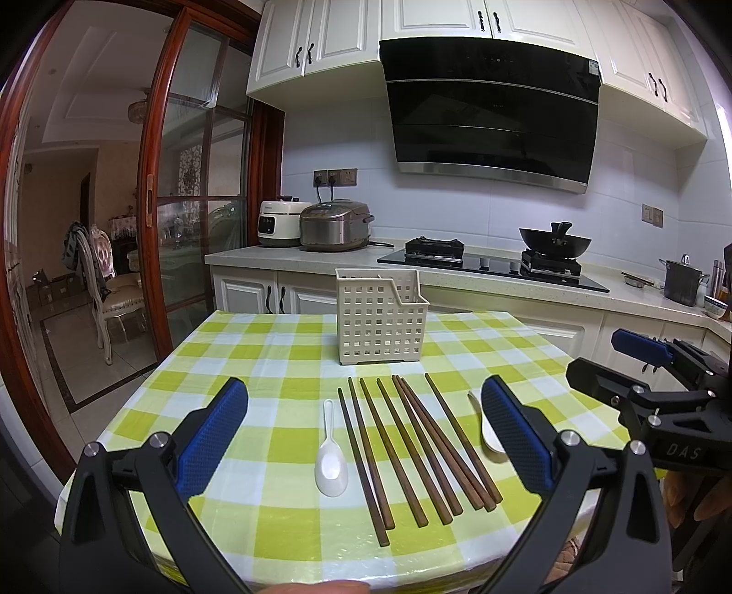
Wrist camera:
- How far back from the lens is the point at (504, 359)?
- The camera is 486 millimetres from the point at (504, 359).
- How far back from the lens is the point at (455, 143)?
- The camera is 1021 millimetres from the point at (455, 143).
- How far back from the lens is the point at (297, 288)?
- The camera is 981 millimetres from the point at (297, 288).
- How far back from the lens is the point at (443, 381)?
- The camera is 417 millimetres from the point at (443, 381).
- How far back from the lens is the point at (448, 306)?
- The camera is 807 millimetres from the point at (448, 306).
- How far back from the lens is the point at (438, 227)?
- The camera is 1303 millimetres from the point at (438, 227).
